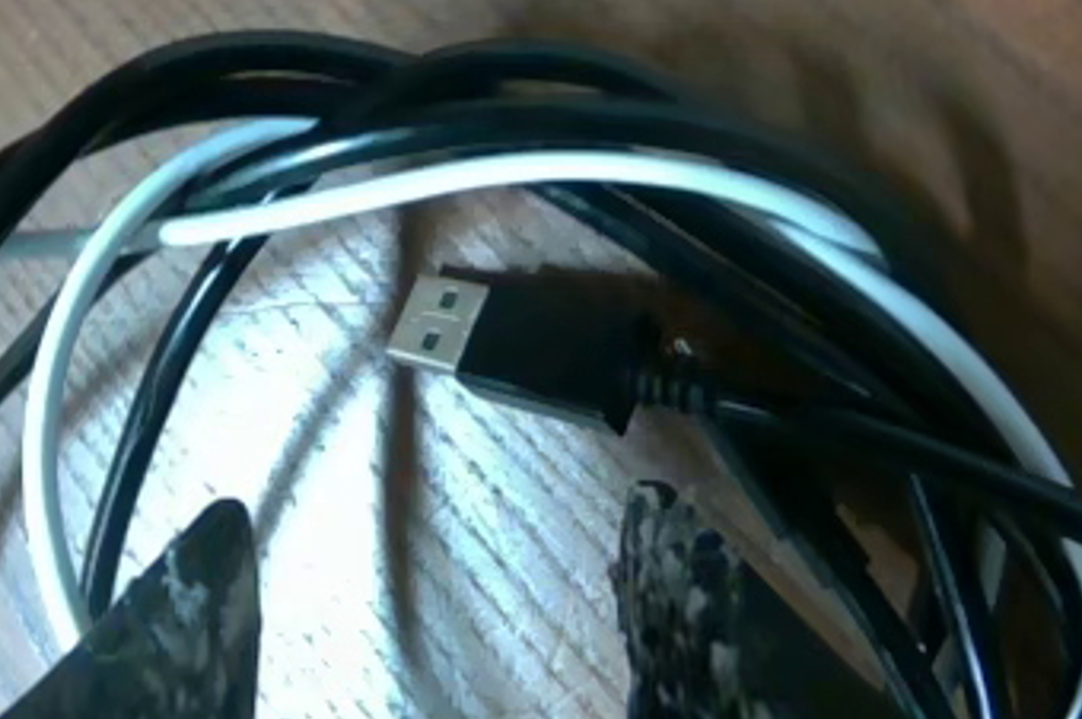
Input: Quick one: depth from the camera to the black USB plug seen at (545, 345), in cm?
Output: Around 12.6 centimeters.
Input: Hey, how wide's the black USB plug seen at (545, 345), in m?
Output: Just about 0.016 meters.
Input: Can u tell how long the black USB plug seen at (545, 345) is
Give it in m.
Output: Around 0.031 meters, longest side.
